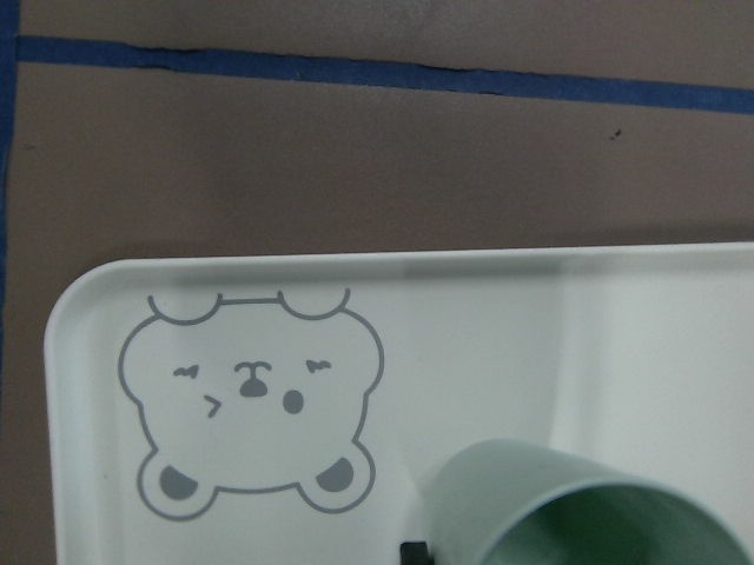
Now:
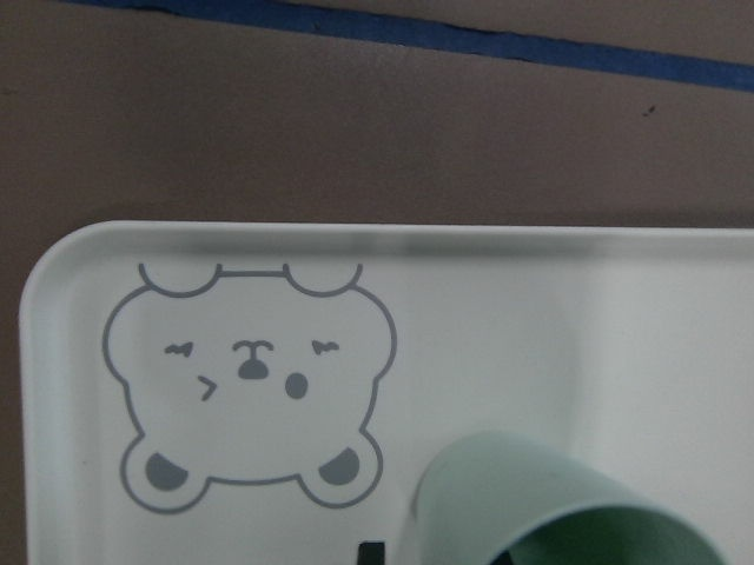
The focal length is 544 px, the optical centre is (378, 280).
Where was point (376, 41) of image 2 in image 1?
[356, 84]
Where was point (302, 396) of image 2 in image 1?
[298, 411]
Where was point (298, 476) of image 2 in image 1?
[297, 484]
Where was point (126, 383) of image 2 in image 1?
[140, 403]
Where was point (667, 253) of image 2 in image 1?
[637, 268]
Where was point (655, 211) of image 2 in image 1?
[625, 229]
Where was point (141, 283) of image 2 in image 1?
[151, 313]
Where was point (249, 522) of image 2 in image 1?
[254, 527]
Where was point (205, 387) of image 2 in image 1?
[211, 406]
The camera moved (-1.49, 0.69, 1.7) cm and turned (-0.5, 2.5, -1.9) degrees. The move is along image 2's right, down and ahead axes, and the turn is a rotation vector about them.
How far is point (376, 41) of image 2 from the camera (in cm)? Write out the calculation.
Match in image 1: (356, 84)
Lens distortion: small
Corrected for the turn = (356, 84) rotated by (0.5, -2.5, 1.9) degrees = (339, 77)
Disparity in x = 339 - 376 = -37 px
Pixels from centre = 339 - 378 = -39 px
Depth = (focal length * move right - pixels from centre * move ahead) / disparity = (544 * (-1.49) - (-39) * 1.7) / (-37) = (-810.56 - (-66.3)) / (-37) = -744.26 / (-37) = 20.1 cm
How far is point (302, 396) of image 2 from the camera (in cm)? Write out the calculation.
Match in image 1: (298, 411)
Lens distortion: small
Corrected for the turn = (298, 411) rotated by (0.5, -2.5, 1.9) degrees = (270, 404)
Disparity in x = 270 - 302 = -32 px
Pixels from centre = 270 - 378 = -108 px
Depth = (focal length * move right - pixels from centre * move ahead) / disparity = (544 * (-1.49) - (-108) * 1.7) / (-32) = (-810.56 - (-183.6)) / (-32) = -626.96 / (-32) = 19.6 cm
